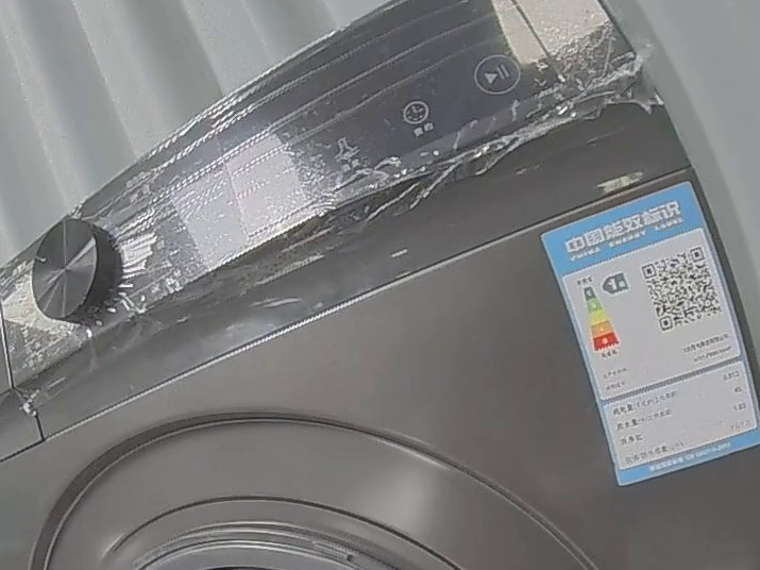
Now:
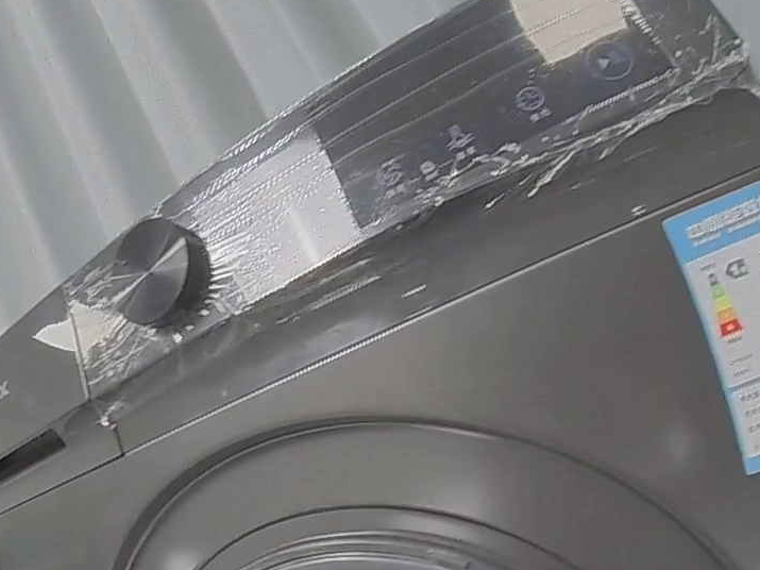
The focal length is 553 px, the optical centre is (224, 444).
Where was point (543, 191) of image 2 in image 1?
[423, 204]
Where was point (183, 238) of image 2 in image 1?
[95, 238]
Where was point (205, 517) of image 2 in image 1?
[118, 501]
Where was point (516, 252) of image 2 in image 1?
[395, 262]
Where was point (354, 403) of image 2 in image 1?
[245, 400]
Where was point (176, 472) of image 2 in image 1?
[90, 459]
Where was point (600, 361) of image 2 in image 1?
[474, 369]
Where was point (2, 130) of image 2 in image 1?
out of view
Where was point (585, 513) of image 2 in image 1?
[460, 514]
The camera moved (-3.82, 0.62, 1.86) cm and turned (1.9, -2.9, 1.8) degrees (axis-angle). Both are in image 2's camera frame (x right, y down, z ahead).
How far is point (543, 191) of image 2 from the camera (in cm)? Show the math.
In image 1: (423, 204)
Lens distortion: too large to triangulate
Depth by eye ≈ 19.5 cm
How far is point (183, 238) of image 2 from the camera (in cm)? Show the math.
In image 1: (95, 238)
Lens distortion: too large to triangulate
Depth by eye ≈ 27.4 cm
